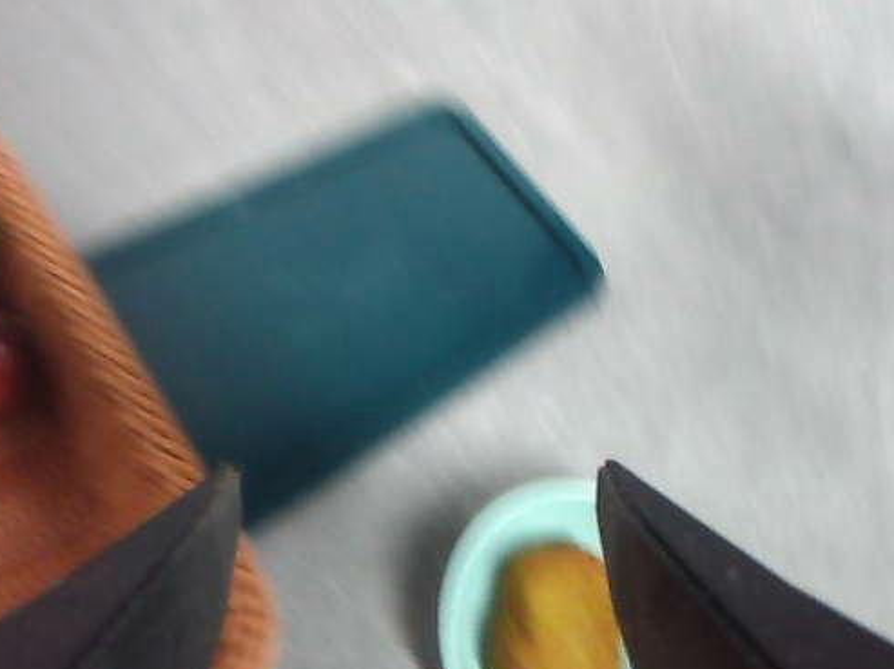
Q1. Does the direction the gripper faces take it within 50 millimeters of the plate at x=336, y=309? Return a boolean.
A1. False

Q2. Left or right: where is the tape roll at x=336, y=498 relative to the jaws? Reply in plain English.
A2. I can't spot any tape roll.

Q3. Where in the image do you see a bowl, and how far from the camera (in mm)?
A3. x=472, y=582, 362 millimeters

